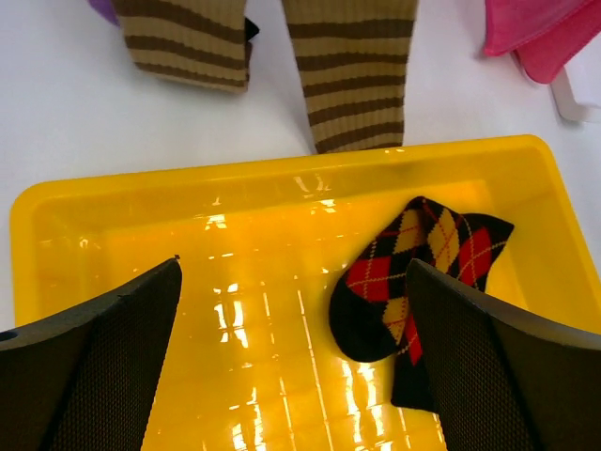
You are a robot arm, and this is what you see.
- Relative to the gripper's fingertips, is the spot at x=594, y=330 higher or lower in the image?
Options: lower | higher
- lower
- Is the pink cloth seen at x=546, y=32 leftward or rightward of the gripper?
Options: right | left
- right
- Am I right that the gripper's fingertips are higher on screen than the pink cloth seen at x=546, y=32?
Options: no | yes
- no
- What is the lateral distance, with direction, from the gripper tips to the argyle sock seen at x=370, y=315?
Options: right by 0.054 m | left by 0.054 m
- right by 0.054 m
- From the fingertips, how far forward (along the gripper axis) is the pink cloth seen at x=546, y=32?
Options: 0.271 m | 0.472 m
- 0.271 m
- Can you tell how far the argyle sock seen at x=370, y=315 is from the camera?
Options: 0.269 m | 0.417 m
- 0.269 m
